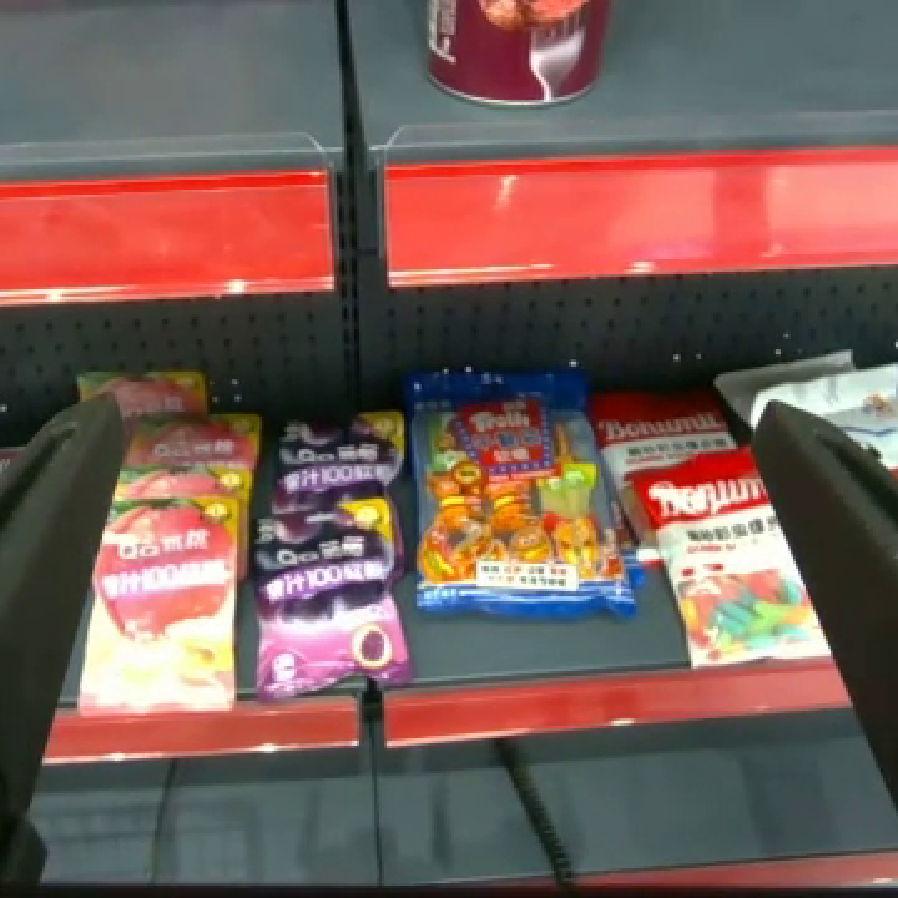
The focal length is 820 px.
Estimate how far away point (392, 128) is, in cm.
27.6
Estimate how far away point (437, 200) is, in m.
0.269
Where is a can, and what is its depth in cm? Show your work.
Location: (515, 48)
Endpoints: (430, 52), (602, 52)
Size in the image = 602 - 430 = 172 px
Real size ≈ 6.1 cm
Distance from the camera = focal length × real size / size in the image = 820 × 6.1 / 172 = 29.1 cm
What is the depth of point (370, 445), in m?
0.705
